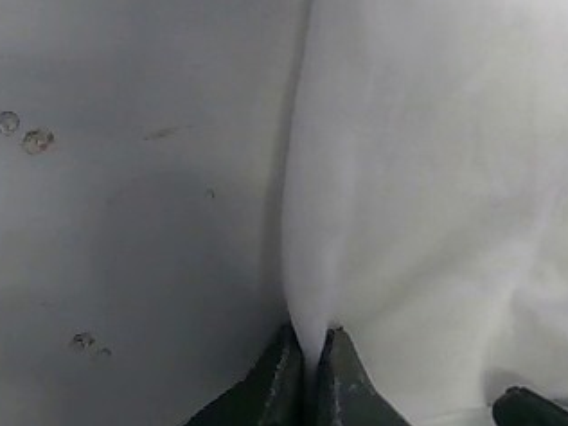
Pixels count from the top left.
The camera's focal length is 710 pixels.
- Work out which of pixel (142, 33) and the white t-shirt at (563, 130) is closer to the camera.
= pixel (142, 33)
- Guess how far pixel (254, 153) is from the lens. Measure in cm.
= 12.9
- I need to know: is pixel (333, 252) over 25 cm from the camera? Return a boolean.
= false
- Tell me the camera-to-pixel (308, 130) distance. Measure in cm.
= 12.7
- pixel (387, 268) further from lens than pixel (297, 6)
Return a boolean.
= true
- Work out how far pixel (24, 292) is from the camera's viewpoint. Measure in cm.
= 12.3
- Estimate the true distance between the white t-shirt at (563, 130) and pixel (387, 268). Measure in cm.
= 4.8
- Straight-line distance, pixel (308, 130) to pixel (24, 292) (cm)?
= 5.6
